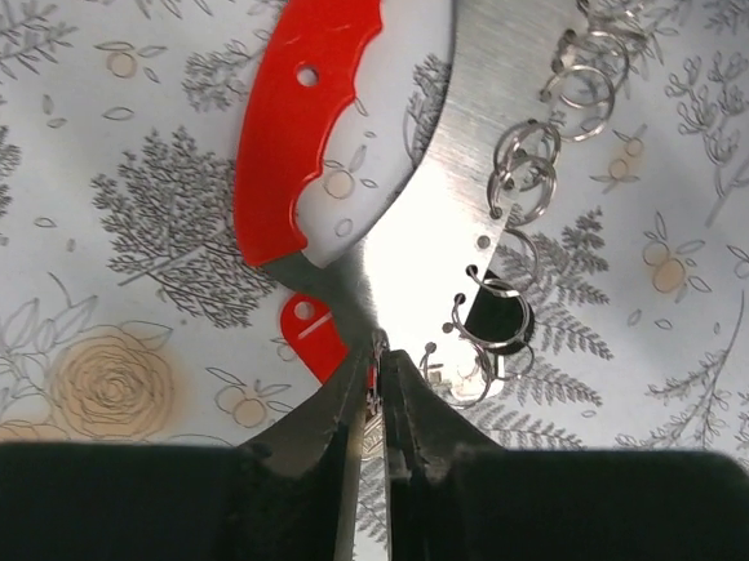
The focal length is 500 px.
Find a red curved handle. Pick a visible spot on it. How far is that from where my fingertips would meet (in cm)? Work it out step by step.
Where the fingertips would meet: at (371, 360), depth ≈ 14.9 cm
Red curved handle: at (331, 19), depth ≈ 14.9 cm
Ahead = object depth - fingertip depth = 14.9 - 14.9 = 0.0 cm
Right of the fingertips ≈ -1.2 cm
Down from the fingertips ≈ -10.2 cm
Straight-line distance = sqrt(ahead^2 + right^2 + down^2) = sqrt(0.0^2 + (-1.2)^2 + (-10.2)^2) = 10.3 cm
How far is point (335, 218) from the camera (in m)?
0.162
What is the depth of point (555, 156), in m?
0.168
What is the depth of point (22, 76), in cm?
14.4
